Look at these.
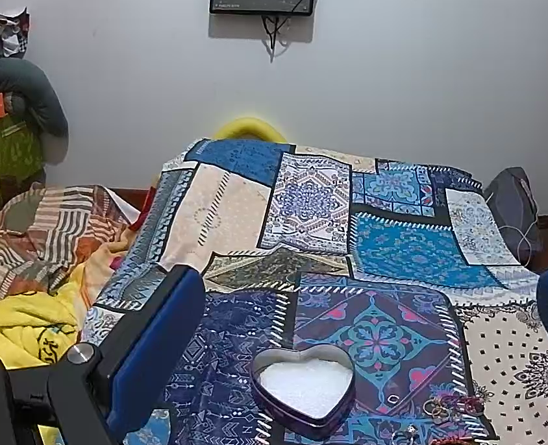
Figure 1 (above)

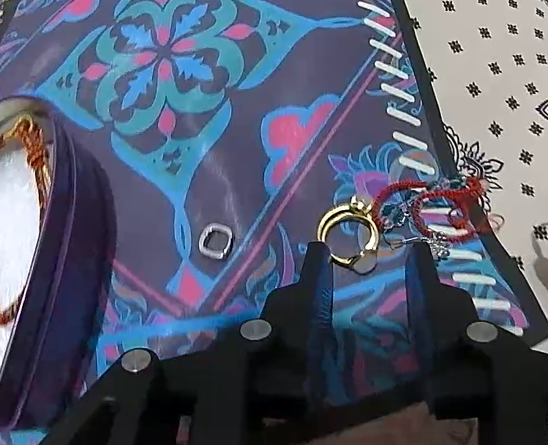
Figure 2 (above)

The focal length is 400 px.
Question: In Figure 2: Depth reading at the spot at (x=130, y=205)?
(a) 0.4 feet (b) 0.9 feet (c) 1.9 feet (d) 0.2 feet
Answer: a

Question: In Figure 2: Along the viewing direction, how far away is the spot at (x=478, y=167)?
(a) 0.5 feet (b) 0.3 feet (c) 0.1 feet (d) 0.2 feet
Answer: a

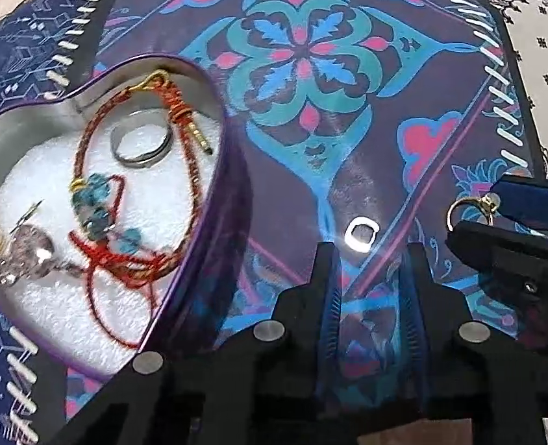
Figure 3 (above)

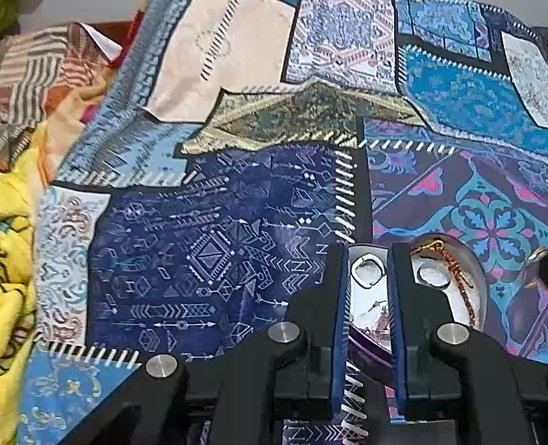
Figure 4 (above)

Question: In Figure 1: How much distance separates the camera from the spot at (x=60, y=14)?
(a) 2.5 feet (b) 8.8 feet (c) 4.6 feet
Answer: c

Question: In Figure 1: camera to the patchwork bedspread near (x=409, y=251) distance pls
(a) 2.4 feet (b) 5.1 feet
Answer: a

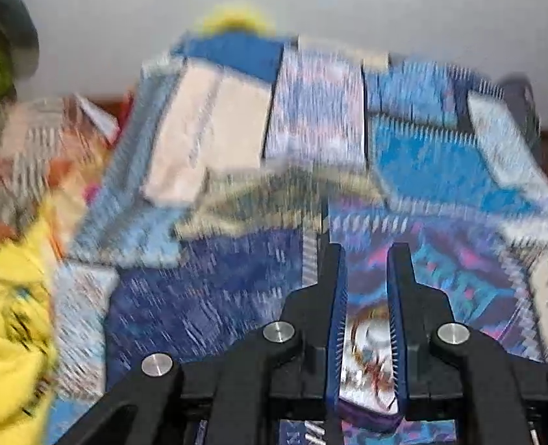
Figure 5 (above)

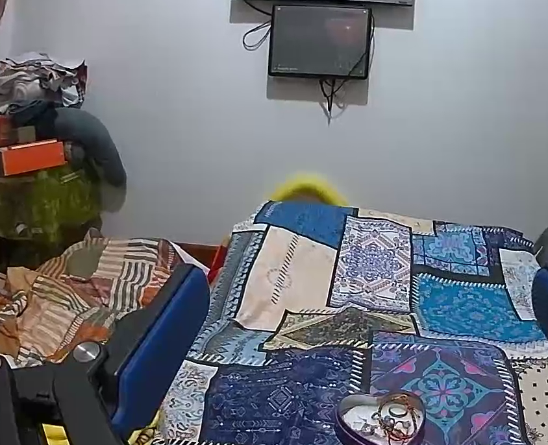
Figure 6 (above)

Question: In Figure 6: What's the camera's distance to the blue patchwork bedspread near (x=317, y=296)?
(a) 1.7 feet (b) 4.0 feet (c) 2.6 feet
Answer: c

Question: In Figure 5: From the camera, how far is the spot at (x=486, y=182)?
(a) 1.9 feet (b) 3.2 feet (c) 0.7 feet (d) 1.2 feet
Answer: a

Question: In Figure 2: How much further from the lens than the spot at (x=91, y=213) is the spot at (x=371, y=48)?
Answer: 0.1 feet

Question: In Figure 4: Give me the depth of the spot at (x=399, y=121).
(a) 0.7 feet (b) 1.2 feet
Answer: b

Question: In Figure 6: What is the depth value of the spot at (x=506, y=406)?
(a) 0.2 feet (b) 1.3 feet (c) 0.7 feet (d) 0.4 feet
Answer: b

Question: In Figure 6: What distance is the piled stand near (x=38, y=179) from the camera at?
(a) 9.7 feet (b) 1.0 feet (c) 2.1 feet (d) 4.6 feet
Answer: d

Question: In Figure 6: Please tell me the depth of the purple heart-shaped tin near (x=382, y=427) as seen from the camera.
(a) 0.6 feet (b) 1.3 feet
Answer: b

